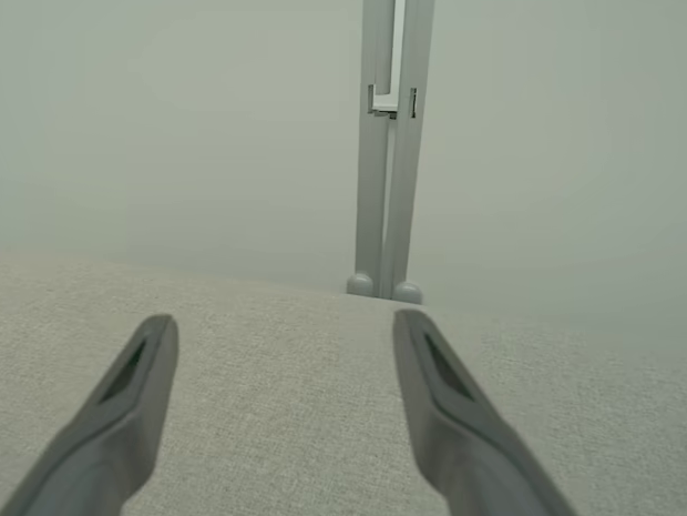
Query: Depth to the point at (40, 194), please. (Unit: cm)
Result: 90.2cm
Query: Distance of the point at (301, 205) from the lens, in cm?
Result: 79.3cm
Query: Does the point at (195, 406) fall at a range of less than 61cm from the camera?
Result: yes
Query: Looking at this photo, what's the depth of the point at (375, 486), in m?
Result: 0.291m
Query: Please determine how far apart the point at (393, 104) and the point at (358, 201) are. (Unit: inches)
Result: 5.4in
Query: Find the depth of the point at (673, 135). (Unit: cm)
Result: 63.7cm
